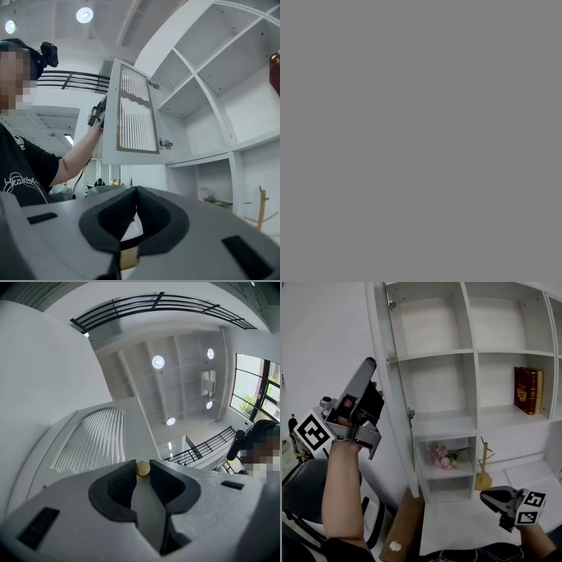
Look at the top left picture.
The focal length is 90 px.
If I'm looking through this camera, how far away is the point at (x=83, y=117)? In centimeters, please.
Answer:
~144.8 centimeters.
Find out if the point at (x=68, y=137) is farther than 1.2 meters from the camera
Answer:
Yes.
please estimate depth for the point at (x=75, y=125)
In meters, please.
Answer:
~2.433 meters.
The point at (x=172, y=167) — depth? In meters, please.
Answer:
~0.385 meters.
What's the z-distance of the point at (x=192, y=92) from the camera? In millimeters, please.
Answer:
~385 millimeters.
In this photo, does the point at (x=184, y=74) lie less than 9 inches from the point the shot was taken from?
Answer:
No.
